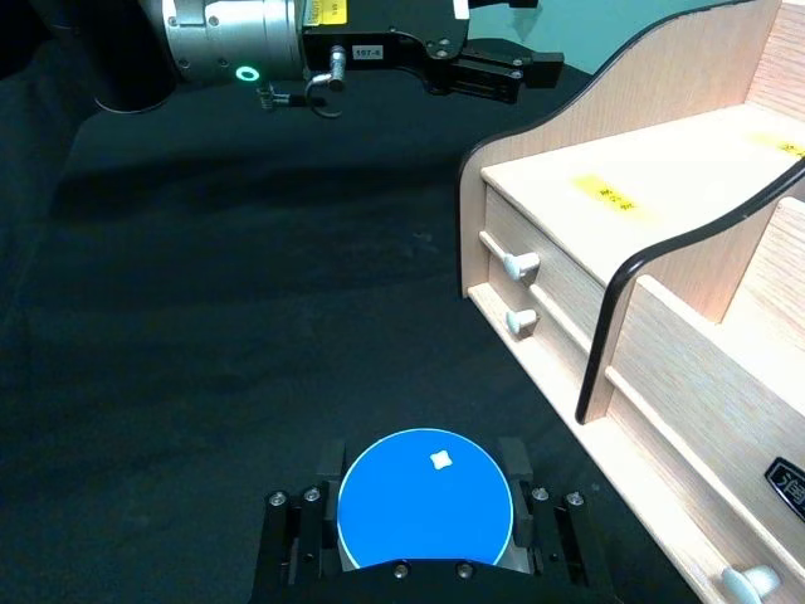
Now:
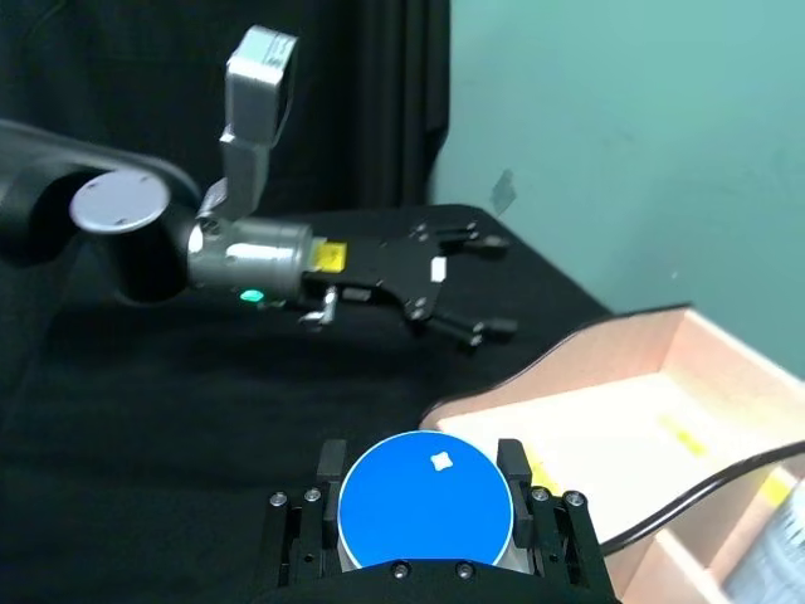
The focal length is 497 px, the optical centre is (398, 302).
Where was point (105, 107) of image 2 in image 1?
out of view
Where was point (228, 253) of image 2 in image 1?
[208, 14]
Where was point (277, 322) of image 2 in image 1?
[292, 158]
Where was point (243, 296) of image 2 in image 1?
[237, 73]
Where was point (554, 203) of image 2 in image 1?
out of view
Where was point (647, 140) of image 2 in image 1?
out of view
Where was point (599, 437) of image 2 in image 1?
[678, 163]
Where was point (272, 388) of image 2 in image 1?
[294, 213]
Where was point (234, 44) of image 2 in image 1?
out of view
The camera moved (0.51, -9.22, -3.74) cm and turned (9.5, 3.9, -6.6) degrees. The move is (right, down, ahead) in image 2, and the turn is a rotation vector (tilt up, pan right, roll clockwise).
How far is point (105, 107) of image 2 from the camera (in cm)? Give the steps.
Same point in image 1: out of view, so can't triangulate
Depth ≈ 76.8 cm
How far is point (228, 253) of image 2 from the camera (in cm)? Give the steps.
Same point in image 1: (208, 14)
Lens distortion: small
Corrected for the turn = (208, 14) rotated by (-9.5, -3.9, 6.6) degrees = (214, 90)
Disparity in y = 90 - 253 = -163 px
Pixels from centre = 90 - 302 = -212 px
Depth = (focal length * move down - pixels from centre * move ahead) / disparity = (497 * (-9.22) - (-212) * (-3.74)) / (-163) = (-4582.34 - 792.88) / (-163) = -5375.22 / (-163) = 33.0 cm
